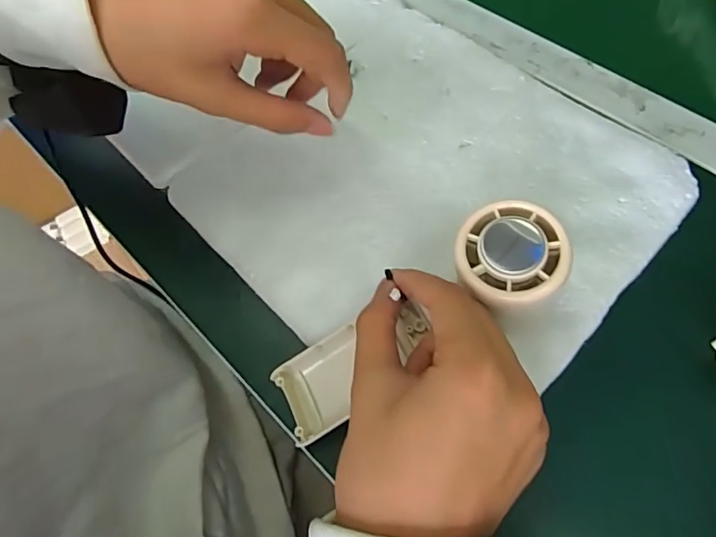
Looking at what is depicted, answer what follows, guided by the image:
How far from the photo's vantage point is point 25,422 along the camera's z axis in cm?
26.4

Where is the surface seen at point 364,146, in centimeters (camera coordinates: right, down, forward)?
(0.6, -8.5, 32.8)

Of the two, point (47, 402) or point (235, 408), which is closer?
point (47, 402)

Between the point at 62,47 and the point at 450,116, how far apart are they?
223 mm

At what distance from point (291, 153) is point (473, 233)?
0.162 metres

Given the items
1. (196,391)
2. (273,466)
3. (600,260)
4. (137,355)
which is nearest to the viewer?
(600,260)

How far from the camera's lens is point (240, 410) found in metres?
0.398

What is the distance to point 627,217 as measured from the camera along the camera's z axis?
275mm

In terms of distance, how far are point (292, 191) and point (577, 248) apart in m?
0.187

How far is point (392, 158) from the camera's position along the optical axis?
32.1 cm

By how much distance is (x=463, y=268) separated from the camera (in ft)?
0.735

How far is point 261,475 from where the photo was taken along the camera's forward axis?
383mm

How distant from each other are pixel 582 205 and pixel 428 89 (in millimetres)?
142

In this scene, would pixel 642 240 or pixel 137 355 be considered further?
pixel 137 355

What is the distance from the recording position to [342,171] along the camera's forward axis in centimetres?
32.4

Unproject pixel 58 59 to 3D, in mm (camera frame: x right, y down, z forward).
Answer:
(-136, -98, 232)

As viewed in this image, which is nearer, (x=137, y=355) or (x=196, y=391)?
(x=137, y=355)

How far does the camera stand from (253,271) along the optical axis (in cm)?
30.5

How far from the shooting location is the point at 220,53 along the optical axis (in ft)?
0.723

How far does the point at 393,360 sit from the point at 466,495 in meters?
0.061

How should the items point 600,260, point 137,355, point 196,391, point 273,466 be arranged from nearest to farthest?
point 600,260, point 137,355, point 196,391, point 273,466

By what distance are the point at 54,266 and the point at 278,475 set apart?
220mm

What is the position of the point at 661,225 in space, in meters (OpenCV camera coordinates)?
(0.185, -0.026, 0.267)
